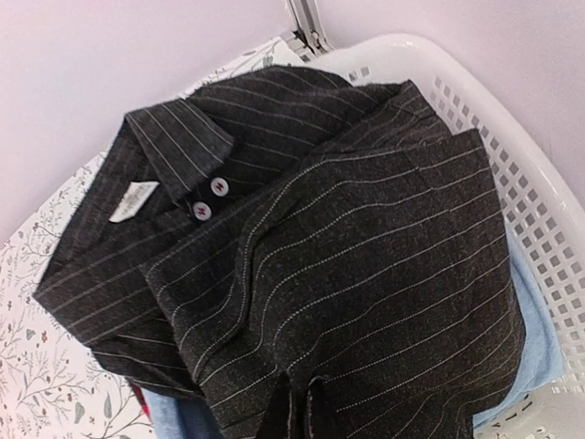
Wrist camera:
depth reading for pixel (214,340) (mm) ... 109
pixel (277,41) vs pixel (189,176) depth delta (mm) ... 232
pixel (478,58) depth (mm) ... 172
